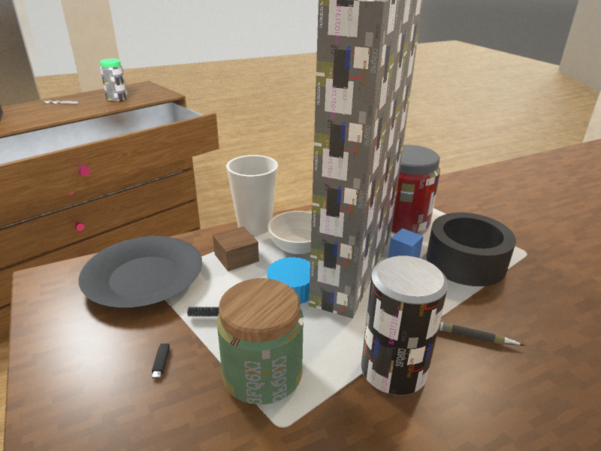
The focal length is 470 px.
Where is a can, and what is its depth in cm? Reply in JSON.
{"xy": [402, 323], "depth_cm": 39.5}
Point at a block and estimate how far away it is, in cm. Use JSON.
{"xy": [236, 248], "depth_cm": 59.9}
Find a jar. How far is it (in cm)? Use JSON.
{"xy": [261, 340], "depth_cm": 39.1}
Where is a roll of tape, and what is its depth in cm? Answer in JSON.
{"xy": [467, 258], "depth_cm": 57.3}
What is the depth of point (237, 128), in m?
3.153
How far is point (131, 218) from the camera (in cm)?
158.7
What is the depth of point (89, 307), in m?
0.549
